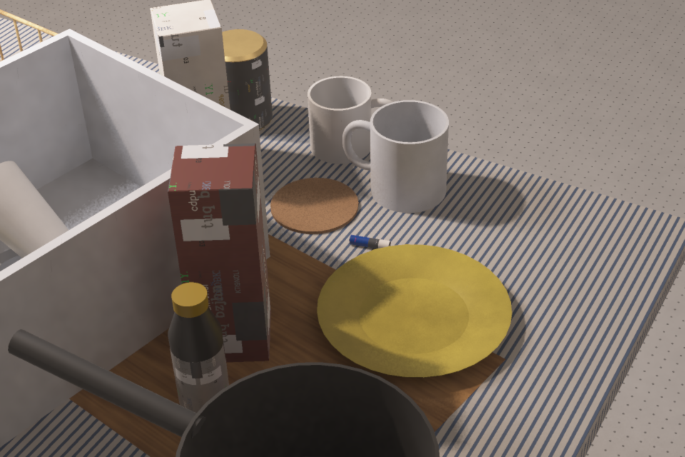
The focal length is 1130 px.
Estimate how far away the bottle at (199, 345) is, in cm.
95.9
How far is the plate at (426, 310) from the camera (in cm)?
111.8
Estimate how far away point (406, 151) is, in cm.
121.4
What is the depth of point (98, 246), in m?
1.006
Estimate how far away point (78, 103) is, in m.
1.306
